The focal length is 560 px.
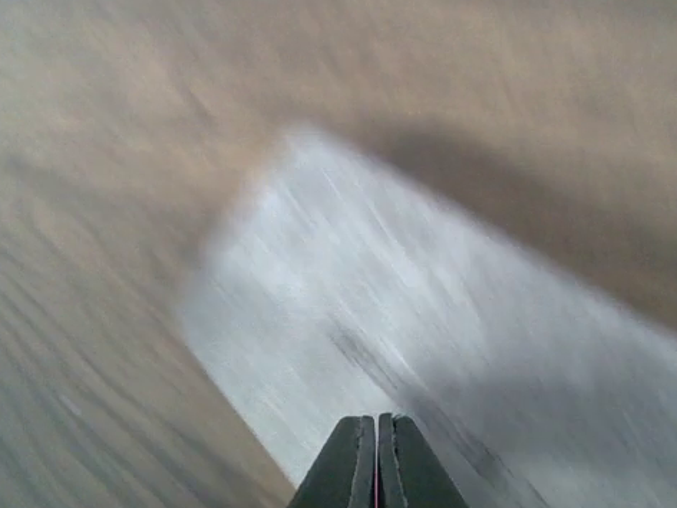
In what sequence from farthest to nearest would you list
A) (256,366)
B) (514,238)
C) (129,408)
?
(129,408)
(256,366)
(514,238)

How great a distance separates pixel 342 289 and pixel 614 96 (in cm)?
9.0

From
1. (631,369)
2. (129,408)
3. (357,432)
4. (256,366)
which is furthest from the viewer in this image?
(129,408)

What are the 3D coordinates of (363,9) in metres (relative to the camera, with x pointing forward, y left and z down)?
(0.200, -0.009, -0.088)

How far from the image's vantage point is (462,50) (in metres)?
0.169

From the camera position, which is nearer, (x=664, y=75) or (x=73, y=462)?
(x=664, y=75)

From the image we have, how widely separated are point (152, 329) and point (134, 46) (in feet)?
0.523

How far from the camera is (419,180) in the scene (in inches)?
6.42

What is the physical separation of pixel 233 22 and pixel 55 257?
13.5cm

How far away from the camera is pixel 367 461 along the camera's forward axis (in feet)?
0.266

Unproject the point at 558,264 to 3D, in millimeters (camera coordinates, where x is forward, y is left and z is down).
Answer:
(133, -53, 3)

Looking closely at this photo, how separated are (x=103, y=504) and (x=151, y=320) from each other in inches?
2.52

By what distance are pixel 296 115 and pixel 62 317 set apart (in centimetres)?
13.6

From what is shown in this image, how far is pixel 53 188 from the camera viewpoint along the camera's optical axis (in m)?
0.286

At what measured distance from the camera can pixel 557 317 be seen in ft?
0.422

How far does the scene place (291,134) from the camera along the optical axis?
0.201m

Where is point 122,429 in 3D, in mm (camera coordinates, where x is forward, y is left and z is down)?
(202, 76, 62)

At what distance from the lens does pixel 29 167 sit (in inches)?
12.23

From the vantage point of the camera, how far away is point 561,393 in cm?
12.3

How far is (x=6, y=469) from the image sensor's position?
0.233m

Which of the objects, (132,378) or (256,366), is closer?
(256,366)

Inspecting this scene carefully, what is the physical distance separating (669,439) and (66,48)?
0.358m

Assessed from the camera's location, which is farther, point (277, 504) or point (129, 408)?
point (129, 408)
